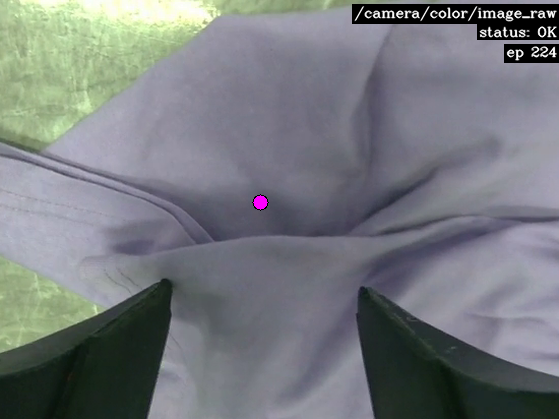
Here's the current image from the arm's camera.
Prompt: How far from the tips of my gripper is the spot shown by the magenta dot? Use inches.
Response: 1.7 inches

